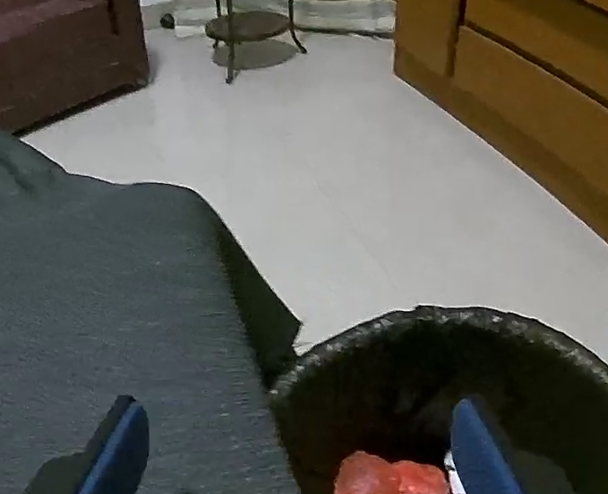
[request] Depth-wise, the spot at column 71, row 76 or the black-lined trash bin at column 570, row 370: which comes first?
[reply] The black-lined trash bin at column 570, row 370.
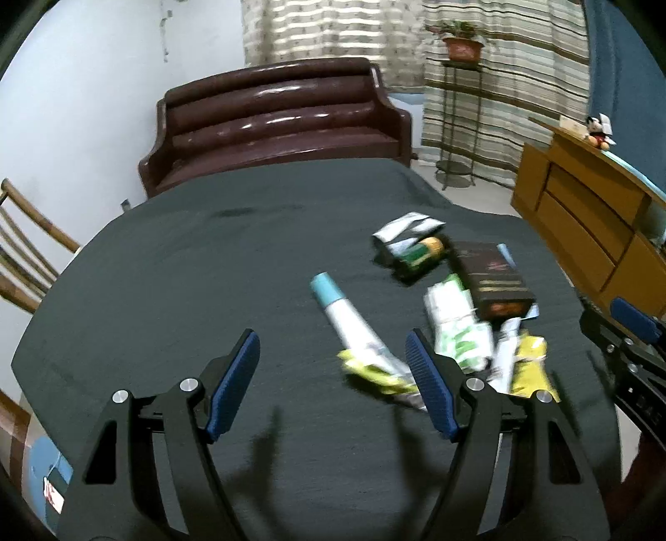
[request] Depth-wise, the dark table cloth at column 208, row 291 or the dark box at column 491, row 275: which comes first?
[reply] The dark box.
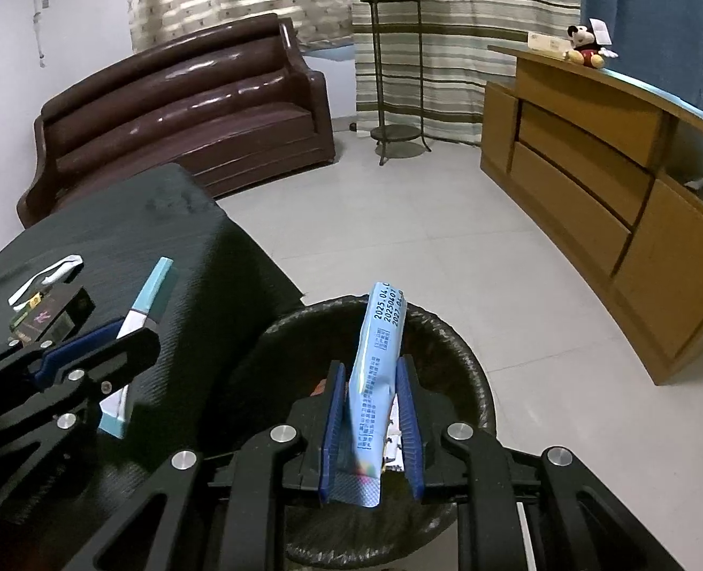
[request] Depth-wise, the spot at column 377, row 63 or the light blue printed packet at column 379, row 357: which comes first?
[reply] The light blue printed packet at column 379, row 357.
